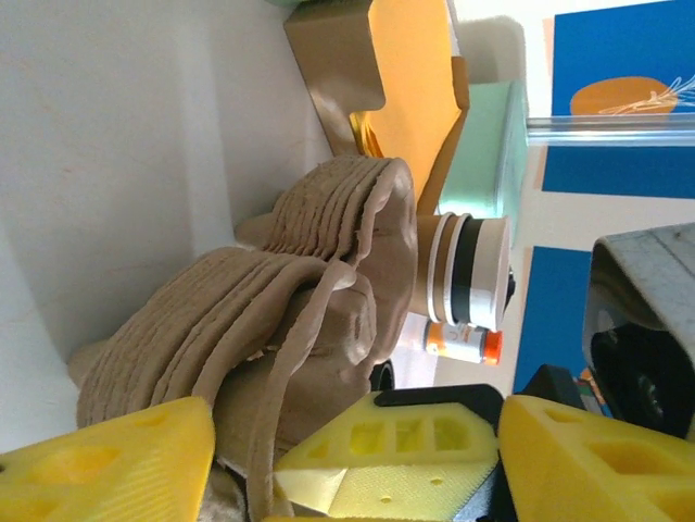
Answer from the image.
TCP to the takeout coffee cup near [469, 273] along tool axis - 18.9 cm
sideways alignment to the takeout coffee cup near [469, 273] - 8.0 cm to the right
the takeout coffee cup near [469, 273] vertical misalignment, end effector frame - 6.2 cm down
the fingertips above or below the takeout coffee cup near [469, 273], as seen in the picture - below
